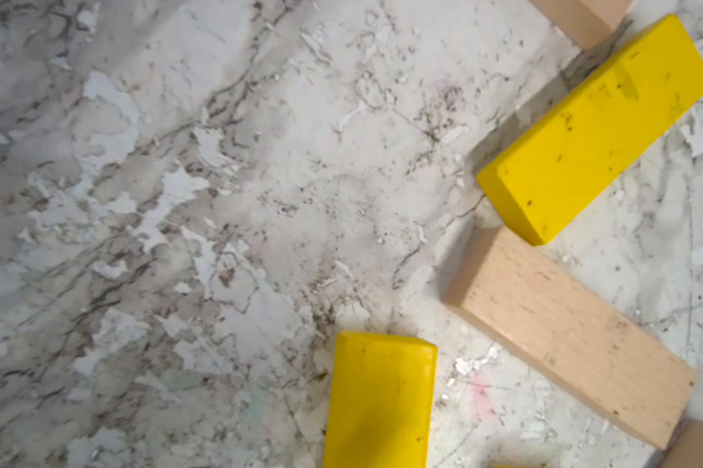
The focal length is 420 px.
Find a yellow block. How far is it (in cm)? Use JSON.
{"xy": [547, 176], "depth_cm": 13.8}
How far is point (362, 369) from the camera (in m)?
0.124
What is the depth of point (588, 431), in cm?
15.6
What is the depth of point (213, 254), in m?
0.132
